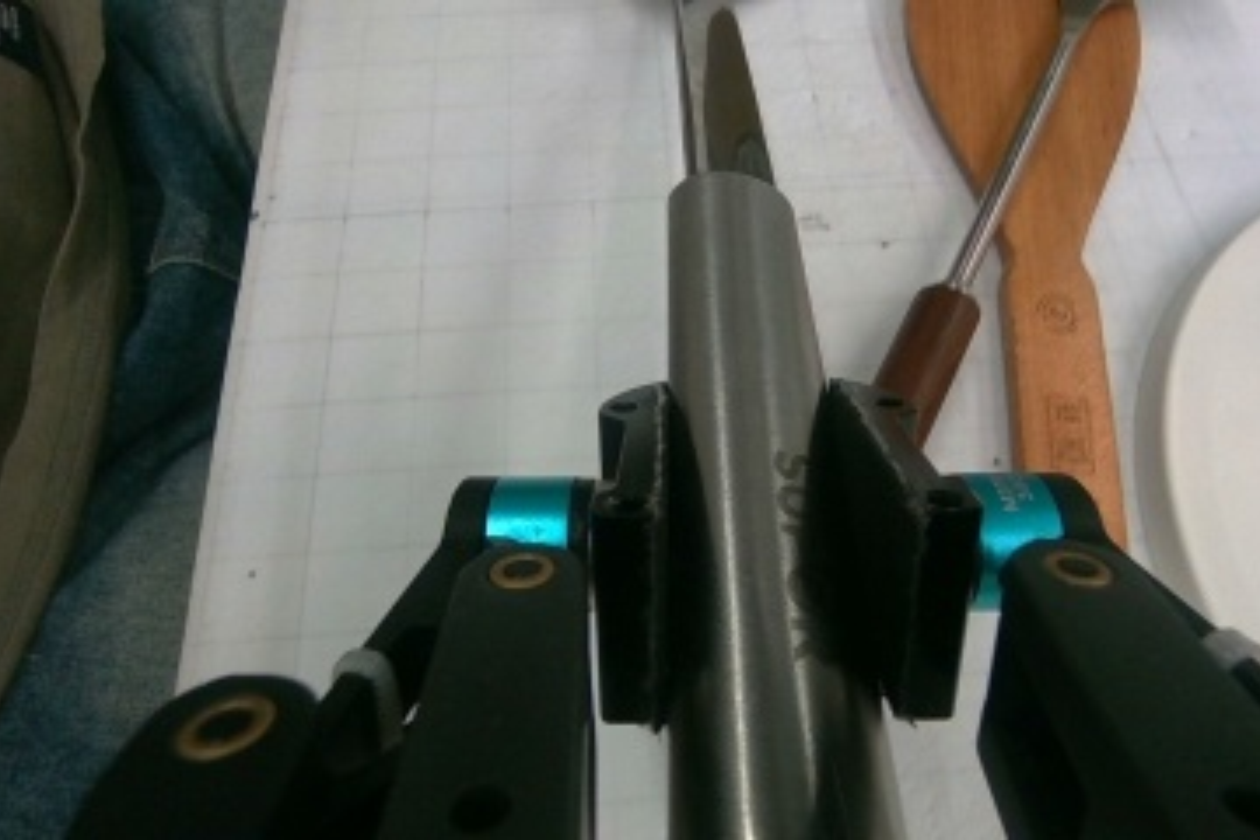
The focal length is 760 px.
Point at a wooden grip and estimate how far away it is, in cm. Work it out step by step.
Location: (932, 341)
Edge pixels: (893, 347), (954, 374)
Apparent size = sqrt((954 - 893)**2 + (374 - 347)**2) = 67 px
Real size ~ 1.6 cm
Distance = focal length * real size / apparent size = 760 * 1.6 / 67 = 18.1 cm
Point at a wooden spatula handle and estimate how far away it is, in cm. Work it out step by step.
Location: (1051, 306)
Edge pixels: (1012, 408), (1106, 396)
Apparent size = sqrt((1106 - 1012)**2 + (408 - 396)**2) = 95 px
Real size ~ 2.4 cm
Distance = focal length * real size / apparent size = 760 * 2.4 / 95 = 19.2 cm
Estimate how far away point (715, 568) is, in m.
0.088
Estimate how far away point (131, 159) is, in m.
0.294
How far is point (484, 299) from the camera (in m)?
0.209
